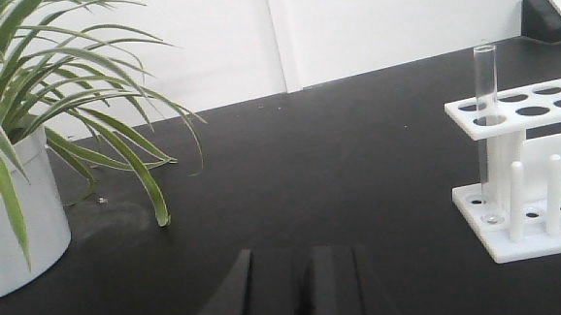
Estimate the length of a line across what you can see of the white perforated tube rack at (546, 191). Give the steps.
Real size ~ 14.0 cm
Endpoints: (528, 85), (557, 252)
Size in the image = sqrt((557 - 528)**2 + (252 - 85)**2) = 169 px
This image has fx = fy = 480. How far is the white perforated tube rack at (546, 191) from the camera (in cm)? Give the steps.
Distance from the camera = focal length * real size / size in the image = 480 * 14.0 / 169 = 39.8 cm
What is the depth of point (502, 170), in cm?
38.1
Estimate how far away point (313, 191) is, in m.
0.511
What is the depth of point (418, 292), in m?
0.347
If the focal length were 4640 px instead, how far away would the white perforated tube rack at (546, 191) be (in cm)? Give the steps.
Distance from the camera = focal length * real size / size in the image = 4640 * 14.0 / 169 = 384.4 cm
